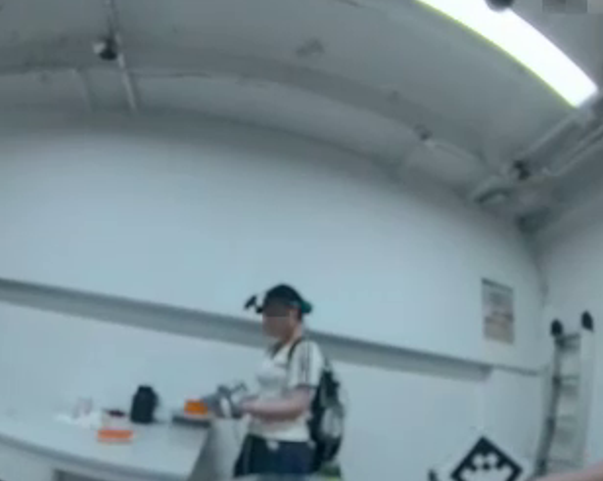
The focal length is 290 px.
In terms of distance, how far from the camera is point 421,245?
7.956 feet

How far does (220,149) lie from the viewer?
232.7 centimetres

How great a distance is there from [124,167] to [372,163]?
2.009 metres

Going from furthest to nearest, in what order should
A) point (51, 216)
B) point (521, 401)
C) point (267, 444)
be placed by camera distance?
point (521, 401) → point (51, 216) → point (267, 444)

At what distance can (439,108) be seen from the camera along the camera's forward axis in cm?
237.9

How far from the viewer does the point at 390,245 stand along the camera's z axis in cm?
233.4

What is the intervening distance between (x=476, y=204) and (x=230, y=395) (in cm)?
292.2

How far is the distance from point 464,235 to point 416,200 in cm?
57.2

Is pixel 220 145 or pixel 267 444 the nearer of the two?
pixel 267 444

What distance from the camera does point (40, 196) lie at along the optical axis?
72.11 inches

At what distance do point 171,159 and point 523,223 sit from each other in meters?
3.516

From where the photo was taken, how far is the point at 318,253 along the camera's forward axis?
213.3 cm

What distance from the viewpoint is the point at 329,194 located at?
2383 millimetres

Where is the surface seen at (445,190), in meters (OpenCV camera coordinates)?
(1.361, -0.521, 2.798)

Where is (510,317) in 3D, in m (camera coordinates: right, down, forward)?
(1.961, 0.606, 2.415)

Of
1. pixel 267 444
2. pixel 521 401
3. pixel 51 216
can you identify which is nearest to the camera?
pixel 267 444

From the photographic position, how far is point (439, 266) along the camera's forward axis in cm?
238.8

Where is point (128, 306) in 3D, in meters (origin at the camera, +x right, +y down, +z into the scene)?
(-1.137, 0.380, 1.724)

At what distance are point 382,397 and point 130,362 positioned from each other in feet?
5.749

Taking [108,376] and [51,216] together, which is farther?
[51,216]

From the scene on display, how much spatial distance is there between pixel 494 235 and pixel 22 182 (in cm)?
418.0

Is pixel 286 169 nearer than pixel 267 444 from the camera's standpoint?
No

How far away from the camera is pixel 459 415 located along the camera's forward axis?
6.367 feet
